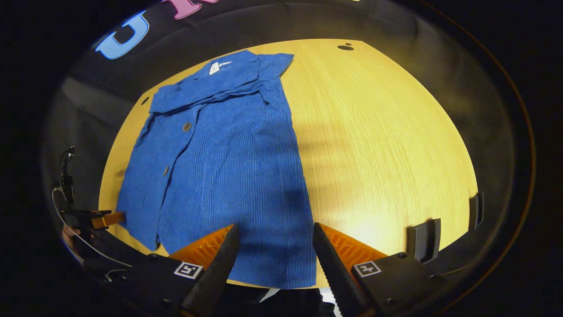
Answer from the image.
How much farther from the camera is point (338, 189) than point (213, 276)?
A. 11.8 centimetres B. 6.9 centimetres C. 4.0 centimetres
A. 11.8 centimetres
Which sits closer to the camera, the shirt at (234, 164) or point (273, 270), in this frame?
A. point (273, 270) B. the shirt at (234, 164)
A. point (273, 270)
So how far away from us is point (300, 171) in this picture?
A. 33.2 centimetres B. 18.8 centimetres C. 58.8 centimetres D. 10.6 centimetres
B. 18.8 centimetres
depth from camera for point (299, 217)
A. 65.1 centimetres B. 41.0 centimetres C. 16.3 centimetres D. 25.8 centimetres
C. 16.3 centimetres
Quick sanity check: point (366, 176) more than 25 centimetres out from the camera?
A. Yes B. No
B. No
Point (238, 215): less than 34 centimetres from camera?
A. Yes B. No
A. Yes
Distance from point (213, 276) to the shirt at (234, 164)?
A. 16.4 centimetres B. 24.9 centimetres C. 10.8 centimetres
A. 16.4 centimetres
